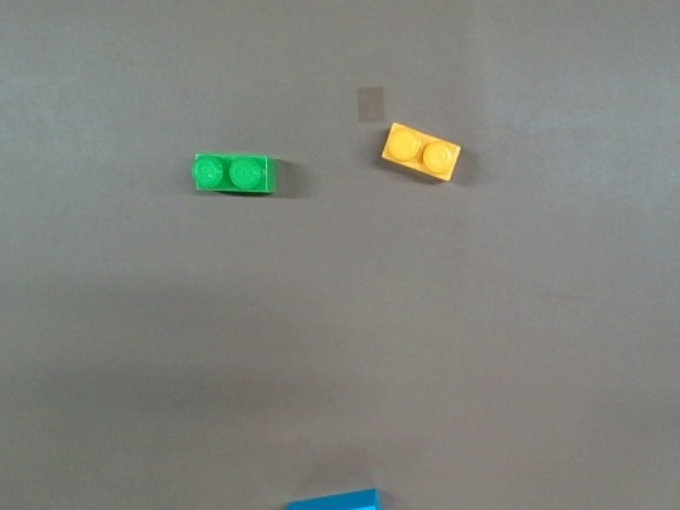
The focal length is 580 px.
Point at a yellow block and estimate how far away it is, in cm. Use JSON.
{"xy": [415, 149], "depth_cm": 49.3}
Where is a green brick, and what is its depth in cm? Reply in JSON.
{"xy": [218, 171], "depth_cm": 48.8}
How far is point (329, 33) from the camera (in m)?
0.514
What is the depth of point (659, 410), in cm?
58.6
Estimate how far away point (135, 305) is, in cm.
56.3
